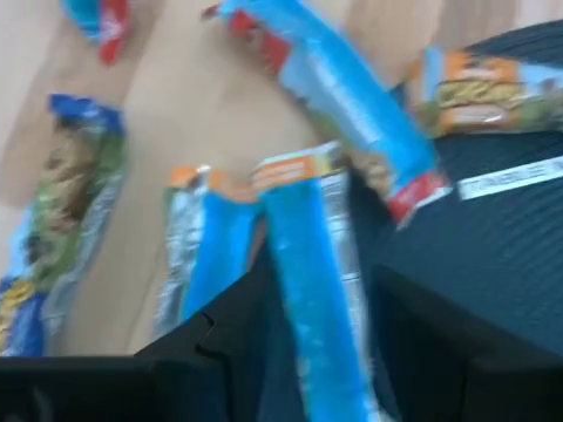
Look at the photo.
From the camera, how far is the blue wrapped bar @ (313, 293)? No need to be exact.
15 centimetres
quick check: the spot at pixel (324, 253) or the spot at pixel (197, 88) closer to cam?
The spot at pixel (324, 253)
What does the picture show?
A blurry view of several wrapped snack bars scattered over a wooden surface and a dark area, with black gripper fingers at the bottom.
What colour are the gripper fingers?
Black
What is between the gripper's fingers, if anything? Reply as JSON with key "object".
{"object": "blue wrapped bar"}
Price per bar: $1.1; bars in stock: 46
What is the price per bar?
The price per bar is $1.1.
